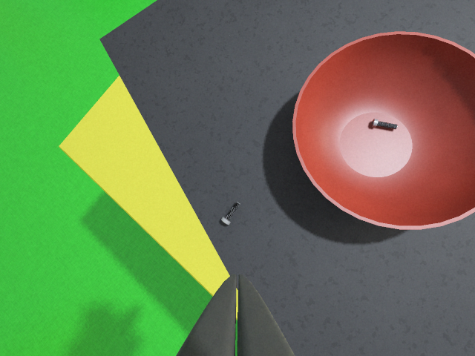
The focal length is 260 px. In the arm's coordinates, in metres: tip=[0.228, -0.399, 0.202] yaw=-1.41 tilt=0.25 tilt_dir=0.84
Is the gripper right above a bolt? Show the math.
Bolt: pixel (230, 214)
Going straight down, the gripper lands at: (260, 254)
Offset right in the picture ≈ -0.033 m
Offset up in the picture ≈ 0.044 m
Picture right, in the arm's axes = (cos(yaw), sin(yaw)) = (cos(-1.41), sin(-1.41)) = (0.160, -0.987)
Picture up, in the arm's axes = (-sin(yaw), cos(yaw)) = (0.987, 0.160)
Move = offset right × picture right + offset up × picture up = -0.033 × (0.160, -0.987) + 0.044 × (0.987, 0.160) = (0.038, 0.040) m
Goal = tip + move = (0.228, -0.399) + (0.038, 0.040) = (0.266, -0.359) m
Distance to move = √(0.038² + 0.040²) = 0.055 m
Lined up (within 0.02 m)? 0.055 ≥ 0.02, so no
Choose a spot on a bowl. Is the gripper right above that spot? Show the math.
Bowl: pixel (387, 160)
Going straight down, the gripper lands at: (260, 254)
Offset right in the picture ≈ 0.141 m
Offset up in the picture ≈ 0.107 m
Picture right, in the arm's axes = (cos(yaw), sin(yaw)) = (cos(-1.41), sin(-1.41)) = (0.160, -0.987)
Picture up, in the arm's axes = (-sin(yaw), cos(yaw)) = (0.987, 0.160)
Move = offset right × picture right + offset up × picture up = 0.141 × (0.160, -0.987) + 0.107 × (0.987, 0.160) = (0.128, -0.122) m
Goal = tip + move = (0.228, -0.399) + (0.128, -0.122) = (0.356, -0.521) m
Distance to move = √(0.128² + (-0.122)²) = 0.177 m
Lined up (within 0.02 m)? 0.177 ≥ 0.02, so no
